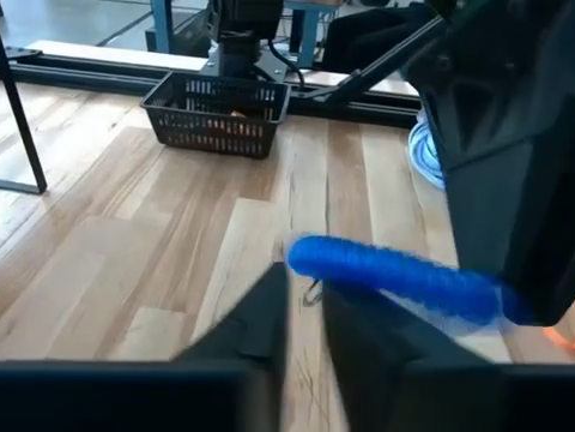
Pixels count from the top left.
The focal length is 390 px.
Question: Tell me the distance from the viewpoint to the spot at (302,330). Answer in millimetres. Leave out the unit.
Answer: 276

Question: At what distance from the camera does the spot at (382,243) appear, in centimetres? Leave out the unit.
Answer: 36

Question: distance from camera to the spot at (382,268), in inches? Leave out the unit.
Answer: 3

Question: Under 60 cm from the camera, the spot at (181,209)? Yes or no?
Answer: Yes

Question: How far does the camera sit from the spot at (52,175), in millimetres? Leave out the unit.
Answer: 386

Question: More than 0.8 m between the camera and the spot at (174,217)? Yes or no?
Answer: No

